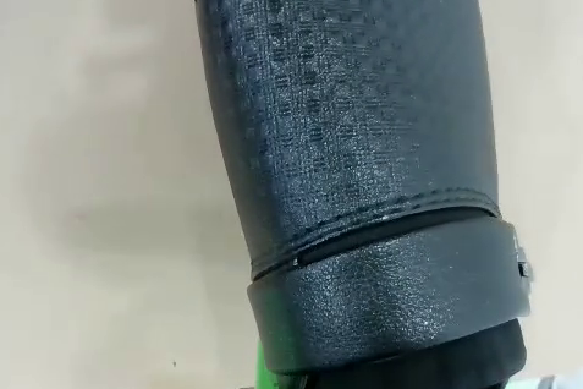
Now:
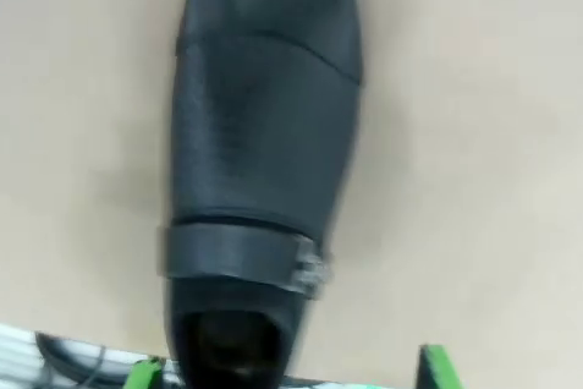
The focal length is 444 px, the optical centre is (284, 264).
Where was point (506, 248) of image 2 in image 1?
[527, 206]
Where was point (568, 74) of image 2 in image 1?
[540, 7]
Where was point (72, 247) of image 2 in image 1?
[67, 306]
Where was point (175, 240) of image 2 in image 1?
moved
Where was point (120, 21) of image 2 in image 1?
[80, 38]
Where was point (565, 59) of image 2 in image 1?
out of view
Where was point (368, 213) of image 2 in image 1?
hidden
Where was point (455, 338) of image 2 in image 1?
hidden
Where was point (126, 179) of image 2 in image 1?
[113, 213]
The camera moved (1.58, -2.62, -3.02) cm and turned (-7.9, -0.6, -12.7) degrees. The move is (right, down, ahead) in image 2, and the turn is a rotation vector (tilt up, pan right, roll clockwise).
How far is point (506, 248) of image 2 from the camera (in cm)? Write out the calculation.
In image 1: (527, 206)
Lens distortion: too large to triangulate
Depth ~ 28.3 cm
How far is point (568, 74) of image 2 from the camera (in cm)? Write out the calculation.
In image 1: (540, 7)
Lens distortion: too large to triangulate
Depth ~ 20.3 cm
